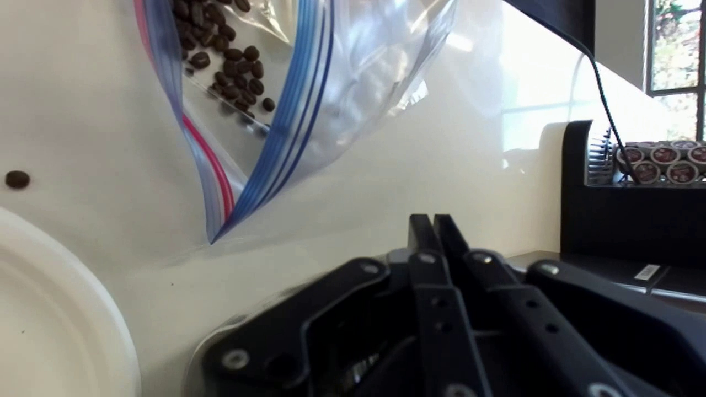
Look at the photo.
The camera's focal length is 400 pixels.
Input: distance from the bag near (364, 104) to pixel (53, 166)?
Output: 14.7 cm
Input: Need depth of pixel (298, 81) from the camera.
Output: 17.0 cm
Input: How far back from the lens is the bag near (364, 104)?
Output: 20.4 cm
Input: Is the gap between the camera and pixel (145, 318) smaller than 10 cm? Reply YES or NO.
Output: NO
Input: How far apart are pixel (524, 201) and pixel (126, 94) in real space, point to point?
Output: 53.9 cm
